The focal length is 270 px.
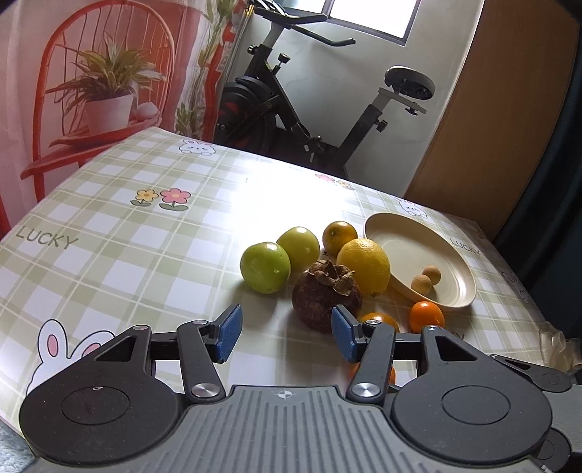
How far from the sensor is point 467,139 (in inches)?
22.56

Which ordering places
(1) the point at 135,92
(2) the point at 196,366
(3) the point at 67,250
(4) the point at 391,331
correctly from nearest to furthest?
(2) the point at 196,366 < (4) the point at 391,331 < (3) the point at 67,250 < (1) the point at 135,92

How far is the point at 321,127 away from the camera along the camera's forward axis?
134.6 cm

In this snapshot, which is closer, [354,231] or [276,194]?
[354,231]

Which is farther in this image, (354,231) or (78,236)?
(354,231)

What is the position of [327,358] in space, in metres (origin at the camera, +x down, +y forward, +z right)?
(0.097, 0.218, 0.035)

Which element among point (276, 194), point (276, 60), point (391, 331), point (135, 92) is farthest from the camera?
point (276, 60)

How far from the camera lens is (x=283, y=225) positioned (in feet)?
1.16

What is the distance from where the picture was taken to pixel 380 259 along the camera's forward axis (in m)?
0.26

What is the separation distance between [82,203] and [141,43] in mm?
478

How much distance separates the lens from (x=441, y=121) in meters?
0.59

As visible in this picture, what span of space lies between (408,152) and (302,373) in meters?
1.33

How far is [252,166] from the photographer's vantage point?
476 mm

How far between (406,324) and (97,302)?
1.014 feet

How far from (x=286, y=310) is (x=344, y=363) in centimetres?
7.2

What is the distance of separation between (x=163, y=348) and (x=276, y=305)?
0.555 feet

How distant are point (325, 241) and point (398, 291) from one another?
109mm

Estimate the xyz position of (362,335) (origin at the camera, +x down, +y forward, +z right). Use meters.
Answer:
(0.036, 0.103, 0.031)

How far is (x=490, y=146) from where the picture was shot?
1.787 feet

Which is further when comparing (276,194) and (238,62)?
(238,62)

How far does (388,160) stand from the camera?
130.7cm

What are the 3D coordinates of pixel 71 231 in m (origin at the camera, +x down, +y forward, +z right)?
(-0.015, 0.235, -0.239)

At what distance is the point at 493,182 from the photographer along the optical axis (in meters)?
0.58
